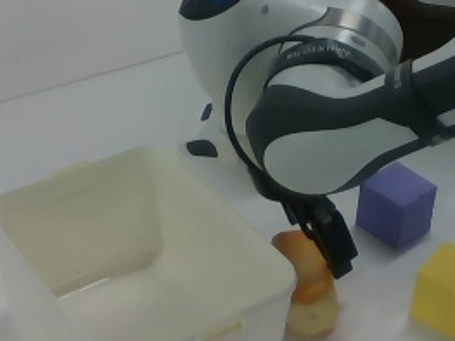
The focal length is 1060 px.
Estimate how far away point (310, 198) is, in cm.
97.8
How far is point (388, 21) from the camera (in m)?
0.843
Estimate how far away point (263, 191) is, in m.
0.976
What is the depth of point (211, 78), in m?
0.861
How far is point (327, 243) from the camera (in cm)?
97.4
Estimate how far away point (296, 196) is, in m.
0.971
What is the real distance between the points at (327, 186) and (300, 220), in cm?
22.2
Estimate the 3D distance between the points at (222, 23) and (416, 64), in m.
0.172
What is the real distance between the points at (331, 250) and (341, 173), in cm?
21.8
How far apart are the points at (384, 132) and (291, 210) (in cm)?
27.5
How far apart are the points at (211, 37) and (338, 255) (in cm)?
27.6
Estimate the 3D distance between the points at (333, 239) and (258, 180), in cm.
8.8
